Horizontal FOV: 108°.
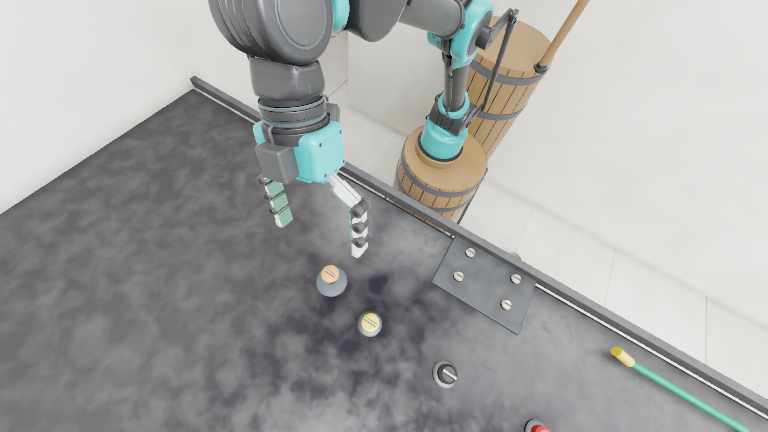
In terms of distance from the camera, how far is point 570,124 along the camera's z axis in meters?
1.481

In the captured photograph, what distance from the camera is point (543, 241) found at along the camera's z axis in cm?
189.9

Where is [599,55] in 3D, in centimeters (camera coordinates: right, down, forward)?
(92.1, -68.6, 120.7)

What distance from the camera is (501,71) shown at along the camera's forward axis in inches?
41.71

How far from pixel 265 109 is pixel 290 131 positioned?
0.092 feet

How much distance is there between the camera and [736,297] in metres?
1.729

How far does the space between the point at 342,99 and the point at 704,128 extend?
83.55 inches

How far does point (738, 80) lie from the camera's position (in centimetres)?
104.9

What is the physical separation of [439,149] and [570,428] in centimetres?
86.3

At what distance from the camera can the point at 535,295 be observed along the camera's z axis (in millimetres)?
670

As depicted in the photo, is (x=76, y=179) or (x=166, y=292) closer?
(x=166, y=292)

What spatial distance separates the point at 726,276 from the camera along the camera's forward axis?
166.1 cm

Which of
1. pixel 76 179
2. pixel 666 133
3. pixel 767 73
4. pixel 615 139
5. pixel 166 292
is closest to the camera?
pixel 166 292

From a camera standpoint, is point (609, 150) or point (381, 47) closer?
point (609, 150)

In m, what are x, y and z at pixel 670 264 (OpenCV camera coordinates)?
(1.827, 0.309, 1.800)

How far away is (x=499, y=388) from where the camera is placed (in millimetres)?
571

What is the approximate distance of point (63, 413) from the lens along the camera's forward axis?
48.4 centimetres

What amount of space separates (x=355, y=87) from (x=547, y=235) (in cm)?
171.7

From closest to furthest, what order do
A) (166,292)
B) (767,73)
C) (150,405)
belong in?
(150,405)
(166,292)
(767,73)

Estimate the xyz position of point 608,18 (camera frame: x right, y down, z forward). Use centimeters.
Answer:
(88.1, -77.5, 110.7)

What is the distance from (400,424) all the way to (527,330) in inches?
13.21

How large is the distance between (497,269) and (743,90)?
4.240 feet

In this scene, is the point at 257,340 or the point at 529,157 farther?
the point at 529,157
